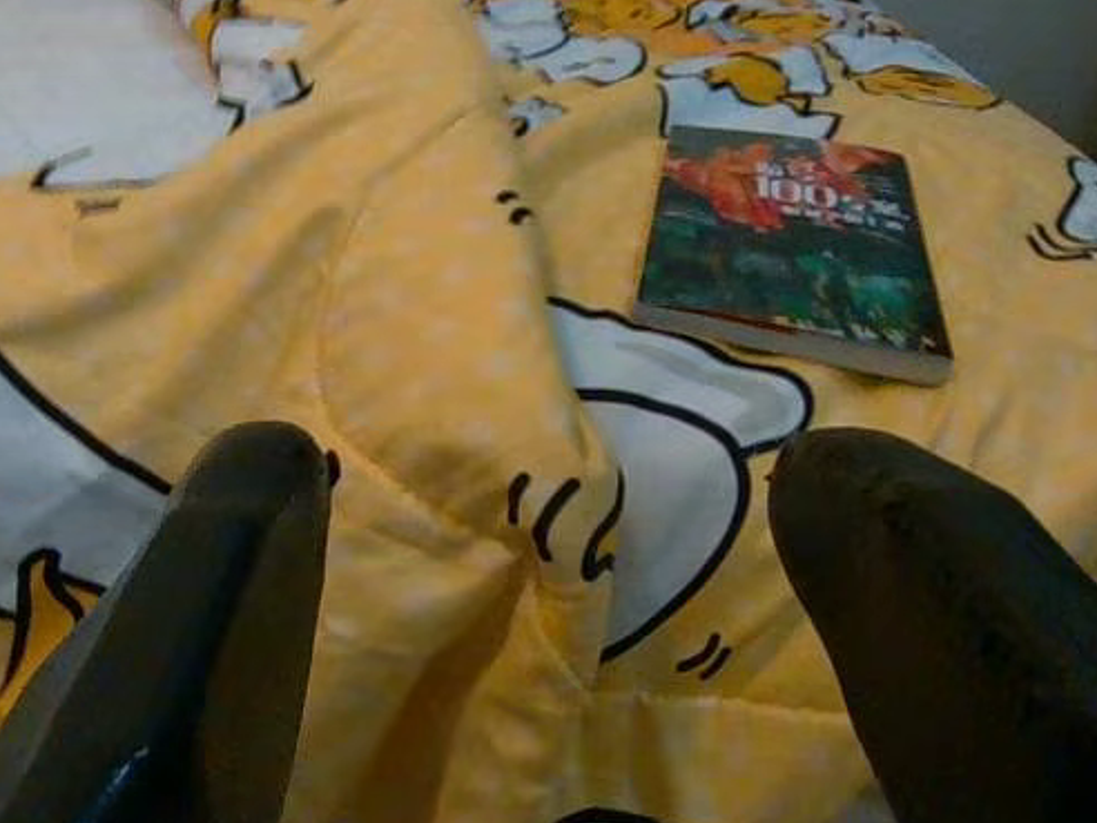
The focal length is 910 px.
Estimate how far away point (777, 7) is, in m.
0.888
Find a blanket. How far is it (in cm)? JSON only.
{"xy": [571, 696], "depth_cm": 32.1}
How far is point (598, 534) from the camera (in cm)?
29.9
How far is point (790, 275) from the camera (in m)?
0.426
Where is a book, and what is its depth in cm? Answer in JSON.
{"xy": [785, 246], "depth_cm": 44.4}
